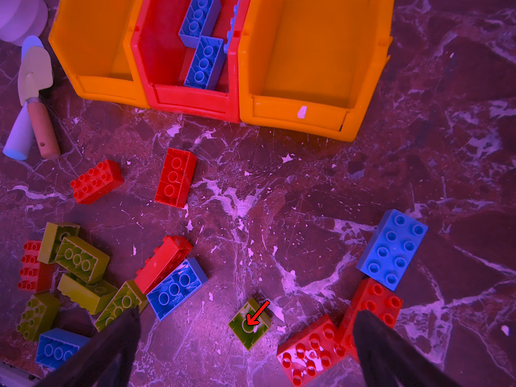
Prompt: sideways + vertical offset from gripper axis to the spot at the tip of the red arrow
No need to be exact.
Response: You'd go 1 centimetre right and 13 centimetres down.

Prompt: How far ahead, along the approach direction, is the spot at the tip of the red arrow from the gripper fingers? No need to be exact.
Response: Looks like 8 centimetres.

